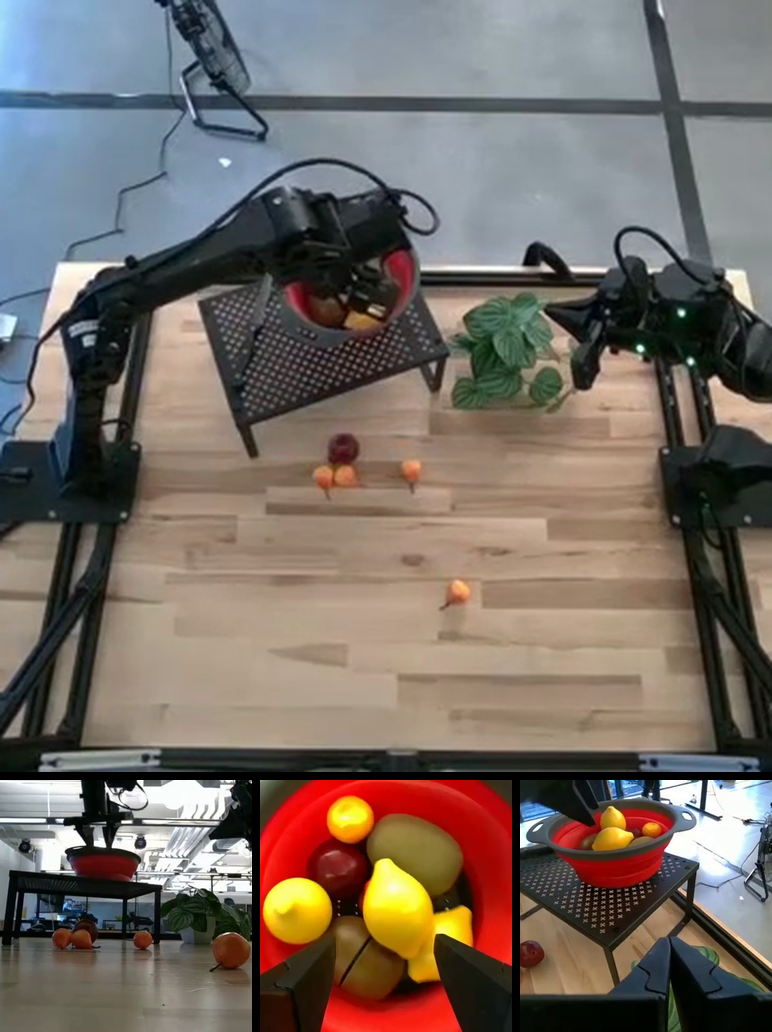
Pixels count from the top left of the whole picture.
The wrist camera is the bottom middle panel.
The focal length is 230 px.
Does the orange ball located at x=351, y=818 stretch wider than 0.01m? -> Yes.
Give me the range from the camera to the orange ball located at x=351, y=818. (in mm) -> 147mm, roughly.
